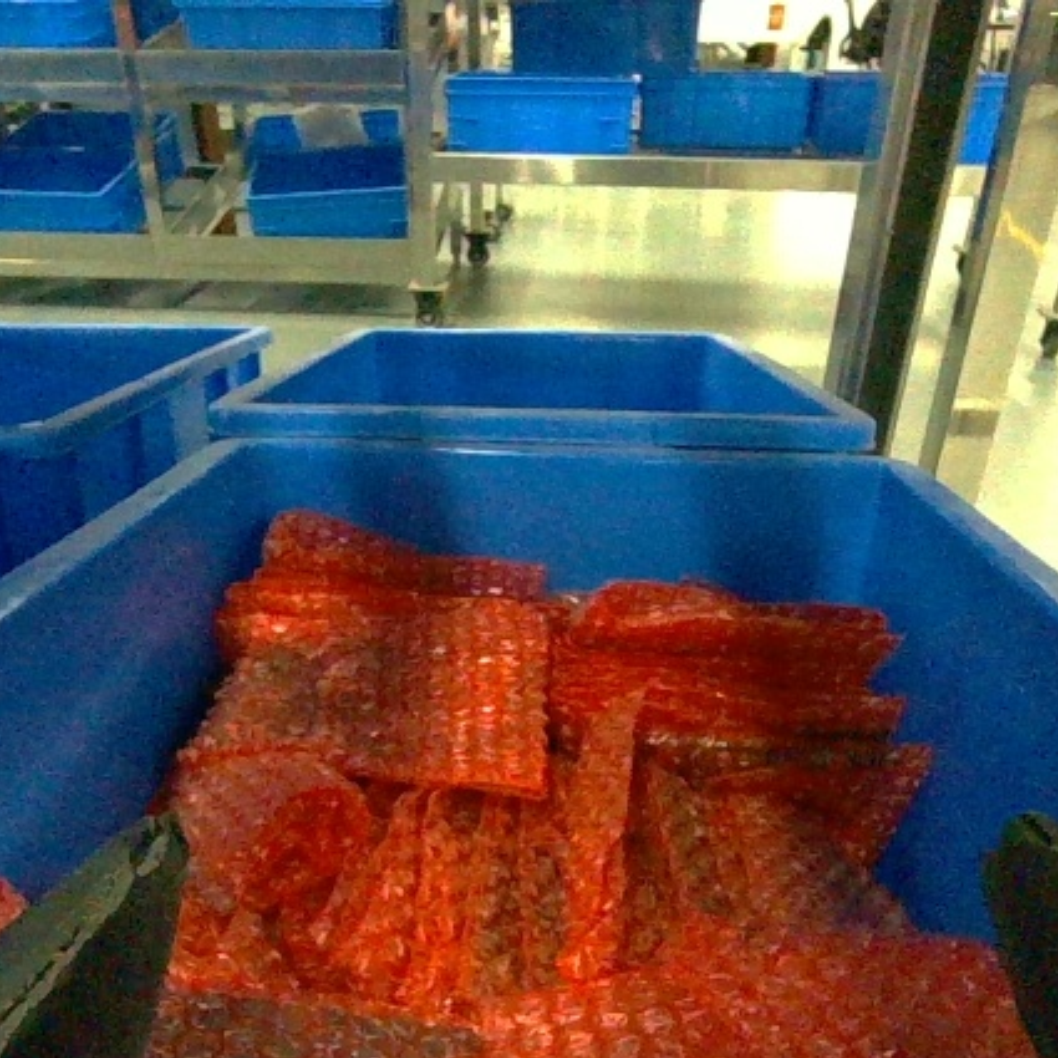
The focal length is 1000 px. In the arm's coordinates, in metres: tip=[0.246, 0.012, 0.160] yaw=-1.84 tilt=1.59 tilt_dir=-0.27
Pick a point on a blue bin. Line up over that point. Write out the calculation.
Blue bin: pixel (18, 695)
Spot straight below the gripper: below the picture
Gap right in the picture ≈ -0.157 m
Gap up in the picture ≈ 0.177 m
Picture right, in the arm's axes = (cos(yaw), sin(yaw)) = (cos(-1.84), sin(-1.84)) = (-0.266, -0.964)
Picture up, in the arm's axes = (-sin(yaw), cos(yaw)) = (0.964, -0.266)
Move = gap right * picture right + gap up * picture up = -0.157 * (-0.266, -0.964) + 0.177 * (0.964, -0.266) = (0.212, 0.104) m
Goal = tip + move = (0.246, 0.012) + (0.212, 0.104) = (0.458, 0.116) m
Length of the move = sqrt(0.212^2 + 0.104^2) = 0.236 m
Already lined up (within 0.02 m)? 0.236 >= 0.02, so no
